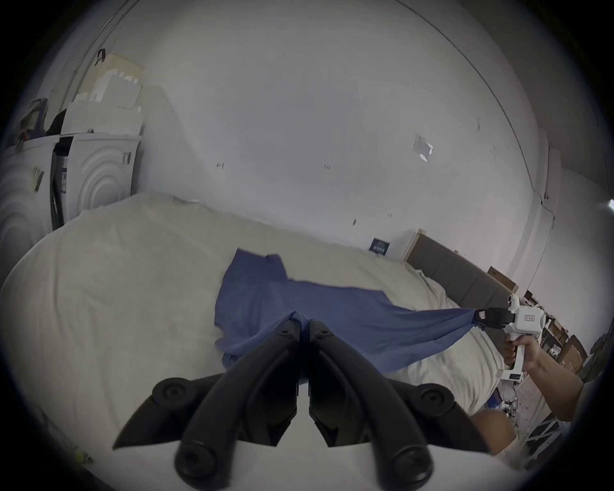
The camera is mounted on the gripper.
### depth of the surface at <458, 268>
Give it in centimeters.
about 89.6 cm

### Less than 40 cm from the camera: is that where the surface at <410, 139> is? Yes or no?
no

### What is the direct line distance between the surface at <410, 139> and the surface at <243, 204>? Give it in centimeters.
about 130.7 cm

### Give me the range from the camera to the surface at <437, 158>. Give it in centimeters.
about 116.8 cm

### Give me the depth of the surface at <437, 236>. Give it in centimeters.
about 148.4 cm

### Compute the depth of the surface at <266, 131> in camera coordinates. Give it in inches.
about 36.4 in

